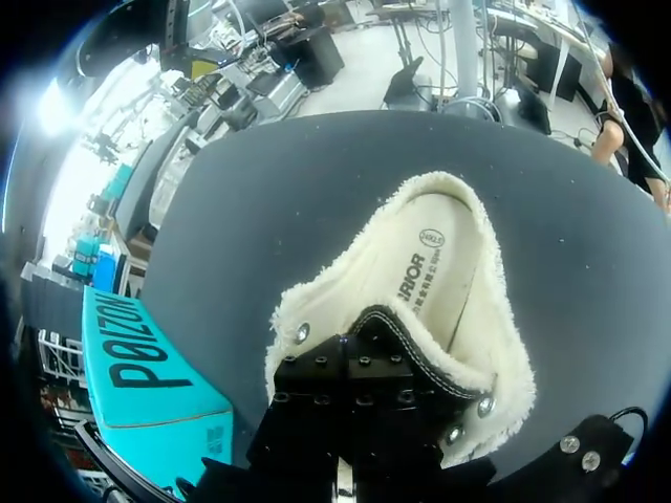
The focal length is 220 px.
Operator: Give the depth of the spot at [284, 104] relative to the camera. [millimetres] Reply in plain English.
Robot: The camera is separated from the spot at [284, 104] by 1436 millimetres.
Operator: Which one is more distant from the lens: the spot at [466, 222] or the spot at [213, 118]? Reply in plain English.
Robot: Between the spot at [466, 222] and the spot at [213, 118], the one lying at greater depth is the spot at [213, 118].
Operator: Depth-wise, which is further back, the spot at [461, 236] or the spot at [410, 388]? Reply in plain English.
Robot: Depth comparison of the spot at [461, 236] and the spot at [410, 388]: the farther is the spot at [461, 236].
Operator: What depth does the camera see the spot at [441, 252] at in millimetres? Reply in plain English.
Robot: From the viewpoint of this photo, the spot at [441, 252] is 130 millimetres away.
